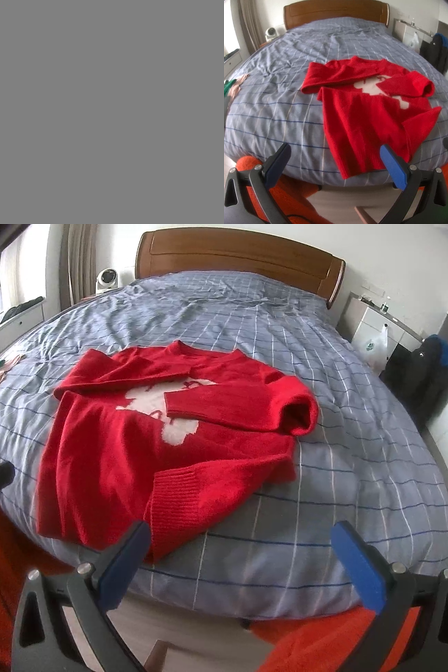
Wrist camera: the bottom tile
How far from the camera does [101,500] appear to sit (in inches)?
8.16

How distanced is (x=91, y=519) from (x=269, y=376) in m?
0.38

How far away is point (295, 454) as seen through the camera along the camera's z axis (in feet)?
0.92

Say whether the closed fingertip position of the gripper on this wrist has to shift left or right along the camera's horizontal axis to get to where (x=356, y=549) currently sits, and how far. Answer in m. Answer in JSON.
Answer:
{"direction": "right", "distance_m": 0.048}

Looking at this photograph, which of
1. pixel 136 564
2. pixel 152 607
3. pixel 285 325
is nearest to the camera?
pixel 136 564

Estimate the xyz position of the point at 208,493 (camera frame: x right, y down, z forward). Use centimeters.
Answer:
(-1.5, 4.4, 20.3)

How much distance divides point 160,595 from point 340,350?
817 millimetres

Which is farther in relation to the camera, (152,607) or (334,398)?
(152,607)

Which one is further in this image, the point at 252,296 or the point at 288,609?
the point at 252,296

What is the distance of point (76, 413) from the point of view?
242 mm

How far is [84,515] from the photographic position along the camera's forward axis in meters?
0.19

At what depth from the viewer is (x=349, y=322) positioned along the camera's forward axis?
1365mm

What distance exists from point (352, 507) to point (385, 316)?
1762mm

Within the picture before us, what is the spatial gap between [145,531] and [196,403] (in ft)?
0.76

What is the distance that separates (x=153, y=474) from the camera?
22.3cm

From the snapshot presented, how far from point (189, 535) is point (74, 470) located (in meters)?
0.16

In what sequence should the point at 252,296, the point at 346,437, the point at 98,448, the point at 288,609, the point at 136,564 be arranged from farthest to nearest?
1. the point at 252,296
2. the point at 346,437
3. the point at 98,448
4. the point at 288,609
5. the point at 136,564

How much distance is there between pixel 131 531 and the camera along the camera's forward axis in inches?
3.62

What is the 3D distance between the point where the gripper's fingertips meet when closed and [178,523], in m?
0.09

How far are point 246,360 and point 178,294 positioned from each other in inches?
34.71

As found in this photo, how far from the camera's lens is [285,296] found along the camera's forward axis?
117.9cm

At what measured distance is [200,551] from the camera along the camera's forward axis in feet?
0.67

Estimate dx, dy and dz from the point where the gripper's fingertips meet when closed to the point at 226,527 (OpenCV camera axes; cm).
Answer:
(-0.8, 4.1, 9.0)

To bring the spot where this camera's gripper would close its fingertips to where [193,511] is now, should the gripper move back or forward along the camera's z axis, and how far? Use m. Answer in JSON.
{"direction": "forward", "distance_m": 0.072}

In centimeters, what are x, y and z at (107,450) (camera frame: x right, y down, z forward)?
(-14.3, 0.1, 23.3)

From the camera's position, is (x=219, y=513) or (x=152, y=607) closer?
(x=219, y=513)

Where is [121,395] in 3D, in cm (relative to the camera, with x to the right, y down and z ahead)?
(-16.8, -8.7, 31.0)
